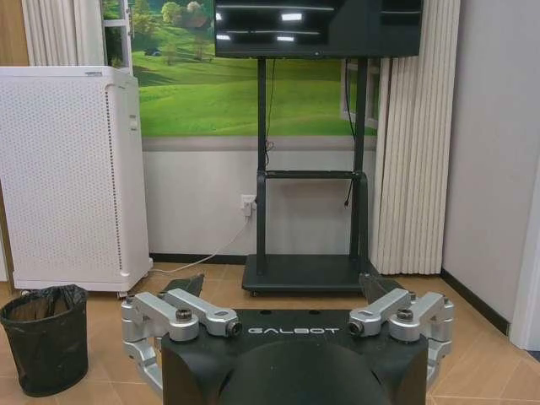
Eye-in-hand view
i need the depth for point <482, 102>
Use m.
Approx. 1.46 m.

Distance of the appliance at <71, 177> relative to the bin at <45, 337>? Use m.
Approx. 0.75 m.

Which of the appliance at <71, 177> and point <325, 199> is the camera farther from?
Point <325, 199>.

